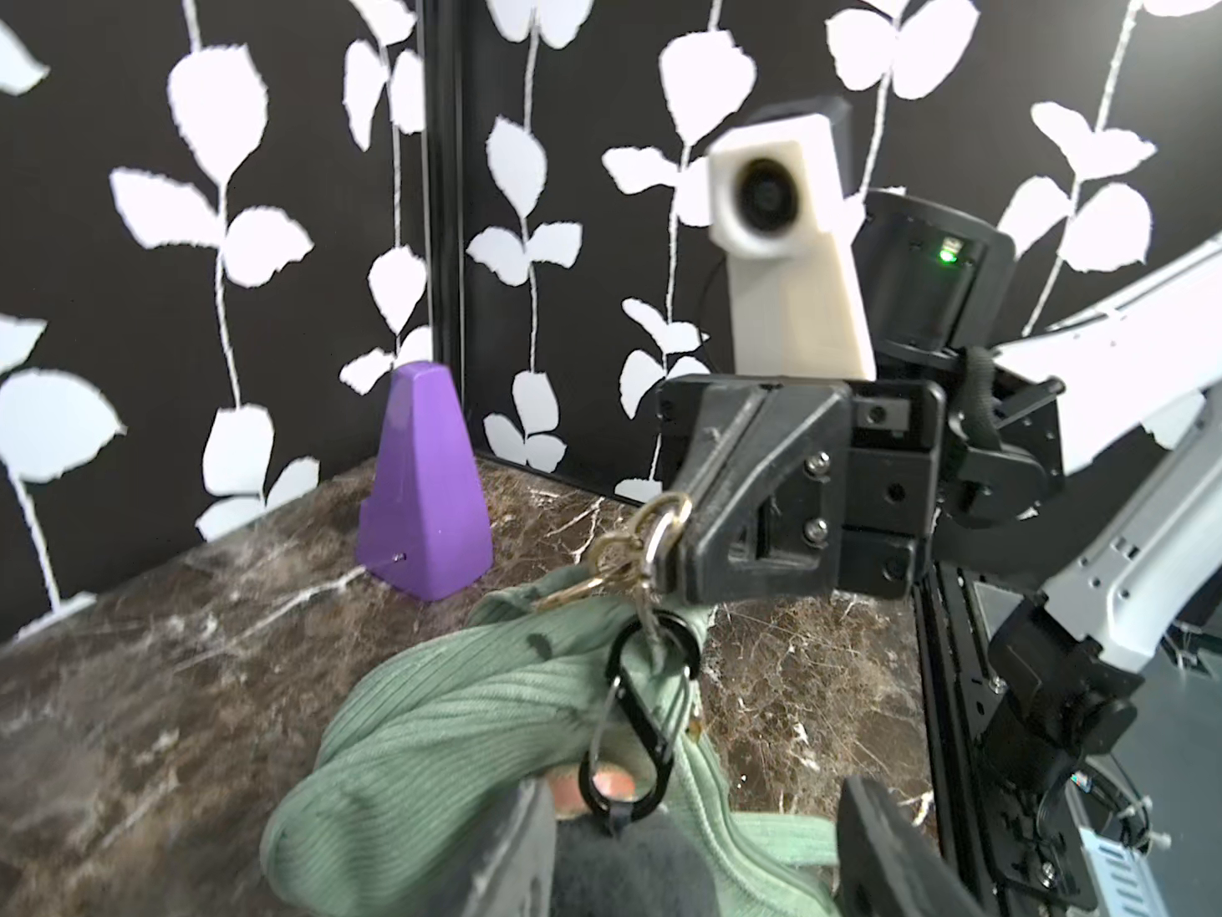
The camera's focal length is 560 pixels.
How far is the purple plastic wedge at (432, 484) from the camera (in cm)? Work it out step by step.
Real span: about 20.3 cm
Edge pixels: (418, 597), (448, 369)
Span in pixels = sqrt((448 - 418)^2 + (597 - 369)^2) = 230 px
Distance = focal length * real span / span in pixels = 560 * 20.3 / 230 = 49.4 cm
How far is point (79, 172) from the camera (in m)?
0.41
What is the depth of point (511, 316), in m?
0.80
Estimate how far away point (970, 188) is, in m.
0.60
